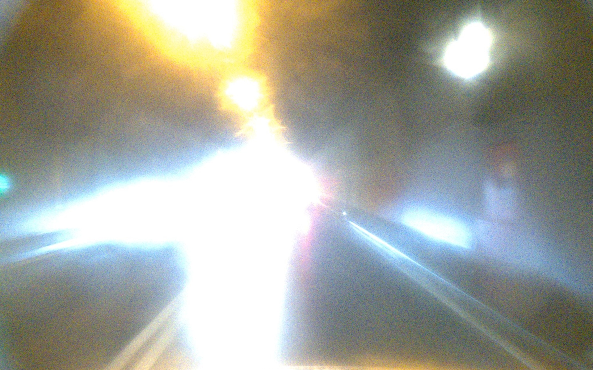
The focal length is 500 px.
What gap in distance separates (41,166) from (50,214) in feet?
4.43

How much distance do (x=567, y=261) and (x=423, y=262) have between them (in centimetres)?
285

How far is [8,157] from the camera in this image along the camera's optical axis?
11492 mm

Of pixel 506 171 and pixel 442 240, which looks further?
pixel 442 240

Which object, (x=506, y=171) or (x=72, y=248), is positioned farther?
(x=72, y=248)

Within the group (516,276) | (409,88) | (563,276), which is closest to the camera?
(563,276)

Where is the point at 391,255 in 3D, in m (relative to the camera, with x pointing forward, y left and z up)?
(10.72, -1.94, -1.50)

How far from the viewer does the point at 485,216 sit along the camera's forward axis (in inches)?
390

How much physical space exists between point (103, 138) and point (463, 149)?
1202 centimetres

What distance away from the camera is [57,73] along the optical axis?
1302cm

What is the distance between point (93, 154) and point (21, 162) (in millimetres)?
4464

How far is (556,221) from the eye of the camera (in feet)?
23.9

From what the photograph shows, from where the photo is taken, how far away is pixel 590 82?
251 inches

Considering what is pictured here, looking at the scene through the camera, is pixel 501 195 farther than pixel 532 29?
Yes

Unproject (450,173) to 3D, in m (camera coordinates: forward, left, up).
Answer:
(11.90, -3.56, 0.20)

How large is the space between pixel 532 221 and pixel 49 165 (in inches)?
464

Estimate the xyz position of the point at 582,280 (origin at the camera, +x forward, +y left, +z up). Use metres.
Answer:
(6.31, -3.56, -1.18)

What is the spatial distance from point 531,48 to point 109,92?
43.8 feet

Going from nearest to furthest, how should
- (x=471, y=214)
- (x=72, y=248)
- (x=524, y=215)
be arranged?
(x=524, y=215) → (x=471, y=214) → (x=72, y=248)

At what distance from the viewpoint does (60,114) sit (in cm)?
1363

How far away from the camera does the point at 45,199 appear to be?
13244mm

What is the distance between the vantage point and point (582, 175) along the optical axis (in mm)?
6571

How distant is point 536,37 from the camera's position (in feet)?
24.6
